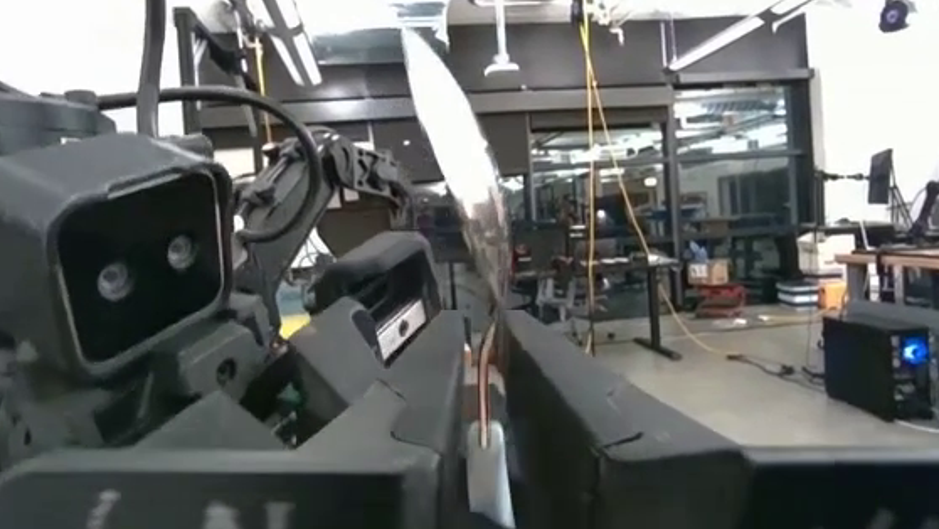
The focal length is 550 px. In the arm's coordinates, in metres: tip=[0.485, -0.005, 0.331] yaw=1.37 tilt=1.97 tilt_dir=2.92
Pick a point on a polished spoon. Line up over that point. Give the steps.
Polished spoon: pixel (453, 132)
Spot straight below the gripper: (503, 508)
Offset right in the picture ~ -0.006 m
Offset up in the picture ~ -0.014 m (measured in the arm's xy plane; from this camera angle, the point appears above the landing spot)
Picture right, in the arm's axes = (cos(yaw), sin(yaw)) = (cos(1.37), sin(1.37)) = (0.199, 0.980)
Picture up, in the arm's axes = (-sin(yaw), cos(yaw)) = (-0.980, 0.199)
Move = offset right * picture right + offset up * picture up = -0.006 * (0.199, 0.980) + (-0.014) * (-0.980, 0.199) = (0.013, -0.009) m
Target = tip + move = (0.485, -0.005) + (0.013, -0.009) = (0.498, -0.014) m
Distance to move = sqrt(0.013**2 + (-0.009)**2) = 0.016 m
Lined up already (within 0.02 m)? 0.016 < 0.02, so yes
